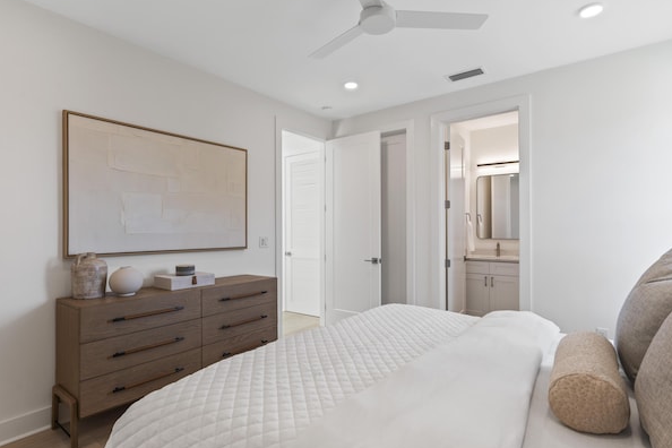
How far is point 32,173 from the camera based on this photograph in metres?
2.09

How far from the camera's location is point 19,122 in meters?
2.05

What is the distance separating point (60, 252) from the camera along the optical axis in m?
2.19

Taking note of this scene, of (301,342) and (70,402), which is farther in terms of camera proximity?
(70,402)

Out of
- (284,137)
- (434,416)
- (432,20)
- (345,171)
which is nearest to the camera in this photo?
(434,416)

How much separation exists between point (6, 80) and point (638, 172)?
407 centimetres

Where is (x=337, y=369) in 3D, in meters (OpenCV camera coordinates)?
(0.01, 0.51, 1.24)

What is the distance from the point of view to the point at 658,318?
1.00 metres

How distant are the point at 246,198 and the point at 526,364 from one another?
2624 mm

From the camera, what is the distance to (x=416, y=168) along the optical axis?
3603 millimetres

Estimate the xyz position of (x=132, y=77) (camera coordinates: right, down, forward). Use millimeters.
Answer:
(-1427, -1031, 2534)

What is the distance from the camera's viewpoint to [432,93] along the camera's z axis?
11.2 feet

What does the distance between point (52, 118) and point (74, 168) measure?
0.31 meters

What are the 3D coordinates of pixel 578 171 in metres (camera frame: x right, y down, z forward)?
(1.90, -0.41, 2.75)

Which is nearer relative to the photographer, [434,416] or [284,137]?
[434,416]

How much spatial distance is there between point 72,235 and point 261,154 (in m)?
1.72

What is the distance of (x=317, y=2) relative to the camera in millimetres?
2033

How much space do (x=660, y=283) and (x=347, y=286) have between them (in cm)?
310

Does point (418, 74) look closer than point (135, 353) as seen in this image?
No

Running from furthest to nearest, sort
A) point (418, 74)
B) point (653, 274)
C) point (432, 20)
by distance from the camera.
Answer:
point (418, 74)
point (432, 20)
point (653, 274)

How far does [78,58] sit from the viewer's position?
2.28m

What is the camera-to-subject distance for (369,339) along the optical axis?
1.57 metres

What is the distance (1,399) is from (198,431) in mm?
1881
